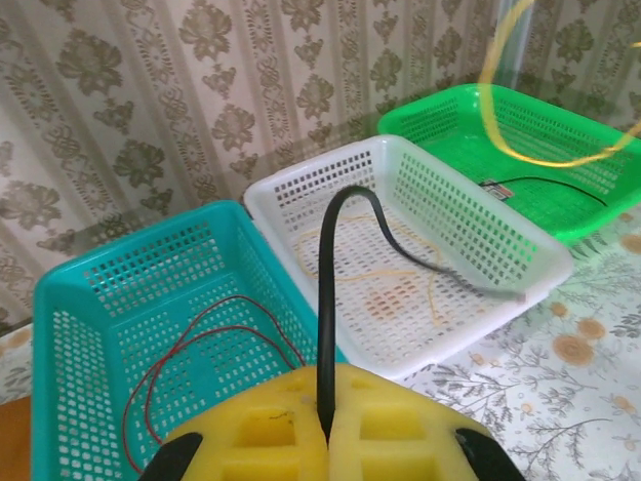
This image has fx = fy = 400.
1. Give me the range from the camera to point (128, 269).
about 20.6 inches
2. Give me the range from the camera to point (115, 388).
about 18.4 inches
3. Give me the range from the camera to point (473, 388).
about 16.9 inches
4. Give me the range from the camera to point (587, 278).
about 20.3 inches
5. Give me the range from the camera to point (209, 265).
about 22.5 inches
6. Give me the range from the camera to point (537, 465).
about 14.6 inches
